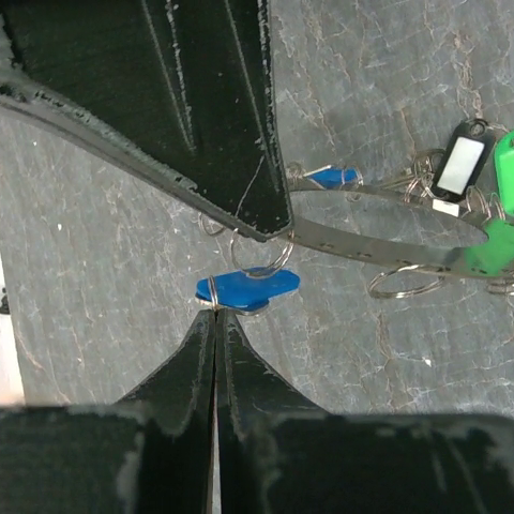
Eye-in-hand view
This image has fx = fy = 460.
Would shifting the blue-tagged key at (x=244, y=293) a little to the left in the picture bring it closer to the black-tagged key at (x=471, y=141) there? -> No.
Which of the black-tagged key at (x=471, y=141) or the blue-tagged key at (x=244, y=293) could the wrist camera touch with a shorter straight move? -> The blue-tagged key.
If you flipped this picture across its vertical axis, on which side of the black-tagged key at (x=471, y=141) would the blue-tagged key at (x=244, y=293) be: right or left? -> Right.
